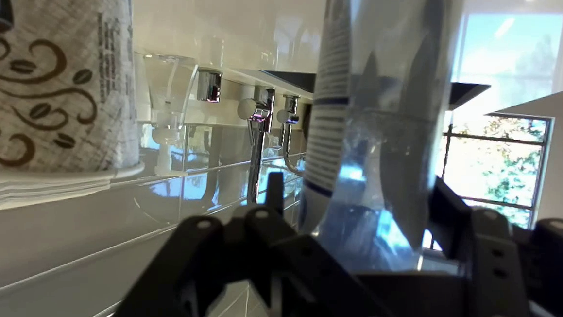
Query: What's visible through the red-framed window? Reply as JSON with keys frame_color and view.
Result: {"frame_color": "black, not red", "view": "trees and bright sky"}
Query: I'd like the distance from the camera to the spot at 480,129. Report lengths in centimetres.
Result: 445.5
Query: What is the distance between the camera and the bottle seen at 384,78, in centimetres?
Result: 12.8
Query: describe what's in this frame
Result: A black gripper is around a clear plastic container with a printed label, with stacked patterned cups and a clear cup on a shiny surface to the left, chrome fixtures behind, and a window on the right, all seen sideways.
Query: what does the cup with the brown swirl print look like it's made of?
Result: It looks like it's made of paper.
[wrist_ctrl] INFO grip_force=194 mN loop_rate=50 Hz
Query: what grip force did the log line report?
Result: The log line reported a grip force of 194 mN.
